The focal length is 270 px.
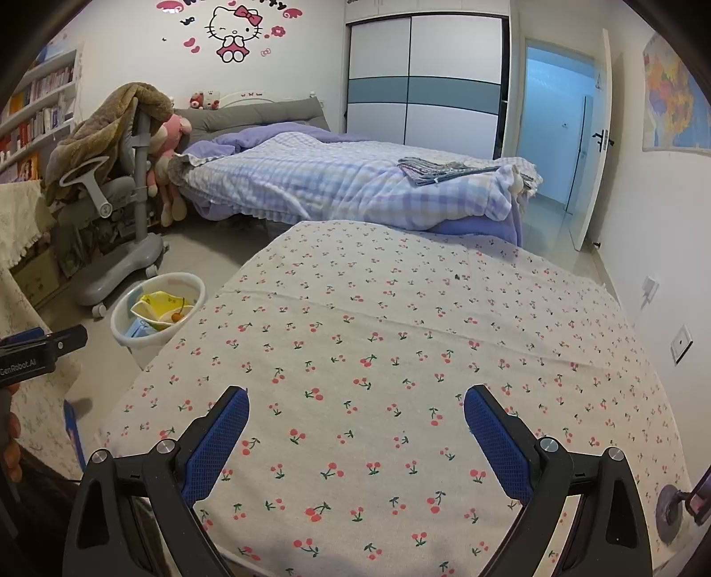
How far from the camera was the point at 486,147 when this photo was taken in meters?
1.823

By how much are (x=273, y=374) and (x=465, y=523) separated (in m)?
0.217

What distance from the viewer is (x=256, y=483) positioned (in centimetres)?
16.7

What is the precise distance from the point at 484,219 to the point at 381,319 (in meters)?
0.345

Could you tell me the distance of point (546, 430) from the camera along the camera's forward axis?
8.10 inches

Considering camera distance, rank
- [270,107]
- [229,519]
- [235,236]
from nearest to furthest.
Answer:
[229,519]
[235,236]
[270,107]

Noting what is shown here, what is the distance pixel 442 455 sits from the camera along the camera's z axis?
0.637 feet

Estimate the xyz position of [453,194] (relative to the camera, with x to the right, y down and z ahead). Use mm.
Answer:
(183, -226, 467)

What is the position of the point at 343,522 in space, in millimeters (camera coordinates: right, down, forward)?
(-10, 145, 150)

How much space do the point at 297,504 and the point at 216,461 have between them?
123 mm

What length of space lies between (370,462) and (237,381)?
14.7cm

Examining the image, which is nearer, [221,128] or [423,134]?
[221,128]

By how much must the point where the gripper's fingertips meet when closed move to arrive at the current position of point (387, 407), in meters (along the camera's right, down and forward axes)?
(0.025, 0.047, 0.104)

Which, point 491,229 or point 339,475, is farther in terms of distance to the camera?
point 491,229

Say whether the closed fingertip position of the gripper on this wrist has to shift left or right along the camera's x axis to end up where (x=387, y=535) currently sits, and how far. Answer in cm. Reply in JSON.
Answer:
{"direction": "right", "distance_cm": 1.9}

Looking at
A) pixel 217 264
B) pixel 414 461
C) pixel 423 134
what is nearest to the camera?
pixel 414 461

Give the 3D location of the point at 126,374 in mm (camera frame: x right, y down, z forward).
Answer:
(-677, 182, 577)

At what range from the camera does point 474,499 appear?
16.0cm

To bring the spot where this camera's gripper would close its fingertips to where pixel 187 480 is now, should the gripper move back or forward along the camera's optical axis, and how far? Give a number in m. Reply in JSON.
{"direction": "back", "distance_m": 0.074}

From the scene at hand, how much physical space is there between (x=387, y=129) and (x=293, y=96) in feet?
3.204

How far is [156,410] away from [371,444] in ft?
0.686

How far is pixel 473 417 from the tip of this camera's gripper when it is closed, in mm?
56

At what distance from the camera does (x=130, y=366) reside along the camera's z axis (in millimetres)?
598

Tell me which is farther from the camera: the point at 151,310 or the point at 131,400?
the point at 151,310

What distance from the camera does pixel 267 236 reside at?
1286 mm

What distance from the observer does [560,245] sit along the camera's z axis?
66.09 inches

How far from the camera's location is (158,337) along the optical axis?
0.307m
